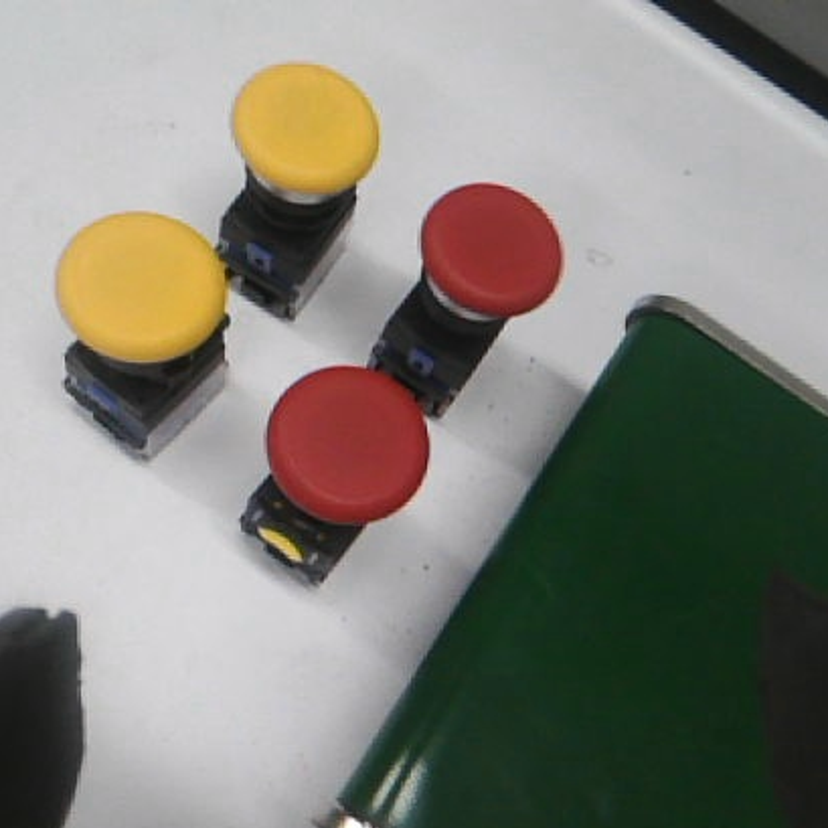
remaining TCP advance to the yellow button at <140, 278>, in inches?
5.4 in.

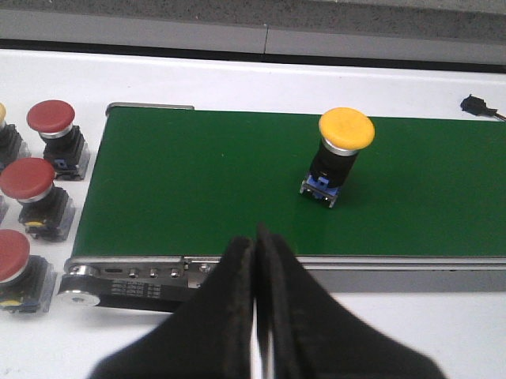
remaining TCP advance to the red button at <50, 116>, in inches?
9.5 in.

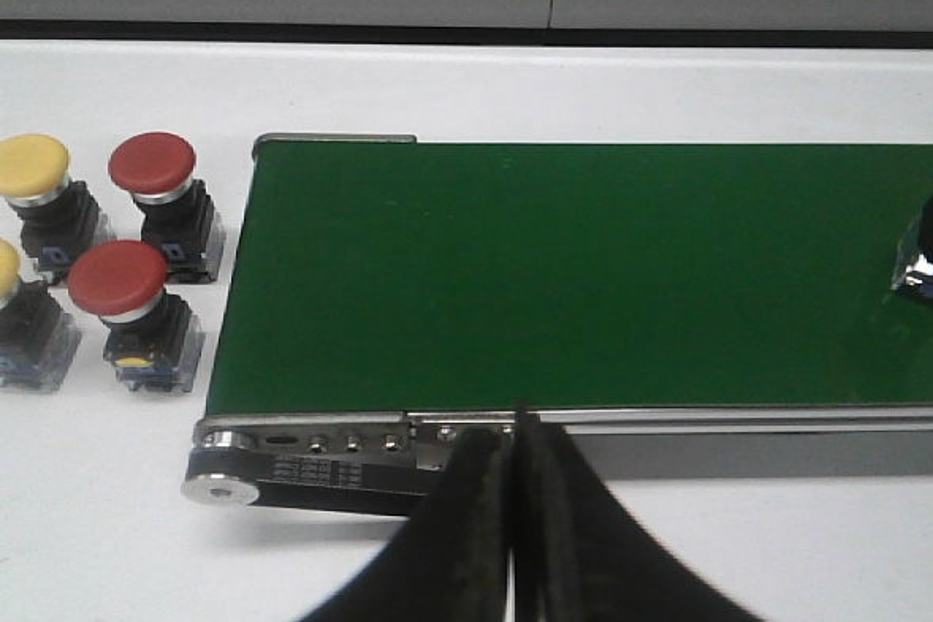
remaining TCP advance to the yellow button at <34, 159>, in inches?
10.8 in.

